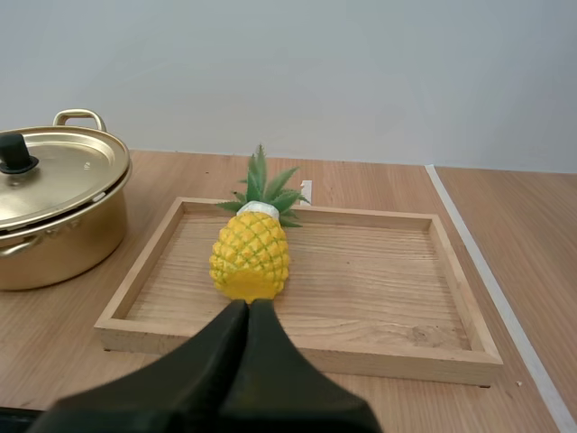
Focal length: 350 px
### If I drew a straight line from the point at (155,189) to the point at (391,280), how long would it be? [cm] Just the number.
28.6

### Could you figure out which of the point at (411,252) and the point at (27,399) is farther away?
point at (411,252)

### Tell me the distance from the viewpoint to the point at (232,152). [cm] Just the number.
49.1

